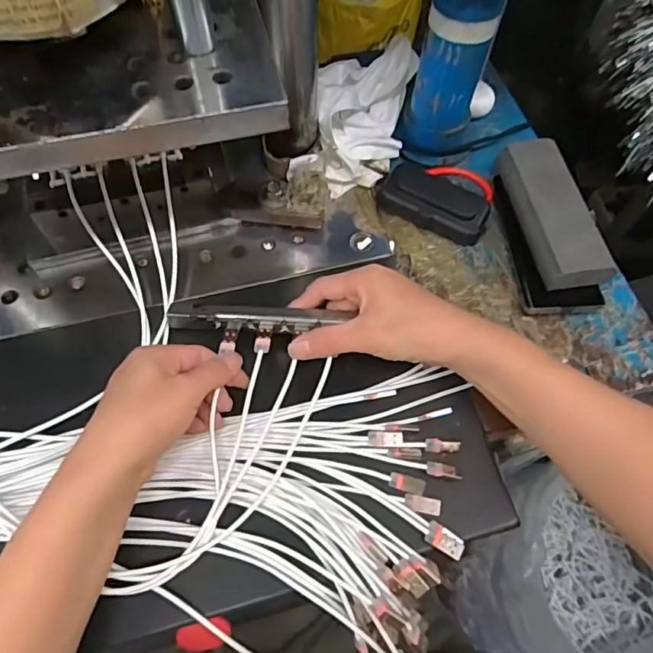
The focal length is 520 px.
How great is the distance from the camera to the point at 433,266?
0.494 meters

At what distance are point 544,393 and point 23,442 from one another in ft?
1.266

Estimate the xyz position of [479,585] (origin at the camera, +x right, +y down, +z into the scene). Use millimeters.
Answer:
(276, 467, 931)

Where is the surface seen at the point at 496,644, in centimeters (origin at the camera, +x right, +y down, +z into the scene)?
(29.0, 54.4, 88.3)

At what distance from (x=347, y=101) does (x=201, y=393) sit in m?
0.315

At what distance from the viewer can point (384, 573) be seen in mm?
370

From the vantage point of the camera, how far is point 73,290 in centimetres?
47.4

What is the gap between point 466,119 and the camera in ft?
1.709

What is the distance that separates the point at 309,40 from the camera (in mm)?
427

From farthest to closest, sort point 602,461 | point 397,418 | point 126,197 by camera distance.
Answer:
point 126,197 > point 397,418 > point 602,461

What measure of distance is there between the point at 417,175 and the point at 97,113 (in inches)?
11.93

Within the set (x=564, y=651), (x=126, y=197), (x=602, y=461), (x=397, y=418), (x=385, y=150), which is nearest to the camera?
(x=602, y=461)

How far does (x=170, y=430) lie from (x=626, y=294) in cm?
41.9

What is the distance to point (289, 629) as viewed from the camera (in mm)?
472

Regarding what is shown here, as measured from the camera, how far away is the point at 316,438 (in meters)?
0.407

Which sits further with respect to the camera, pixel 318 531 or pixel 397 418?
pixel 397 418

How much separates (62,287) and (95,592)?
0.275 metres

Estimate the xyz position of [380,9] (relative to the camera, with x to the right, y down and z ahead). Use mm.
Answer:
(114, -669, 1091)

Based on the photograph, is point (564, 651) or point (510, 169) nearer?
point (510, 169)

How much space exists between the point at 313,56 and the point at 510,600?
0.723 m

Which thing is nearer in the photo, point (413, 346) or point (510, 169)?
point (413, 346)

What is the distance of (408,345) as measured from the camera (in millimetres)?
389

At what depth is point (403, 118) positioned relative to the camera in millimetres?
545
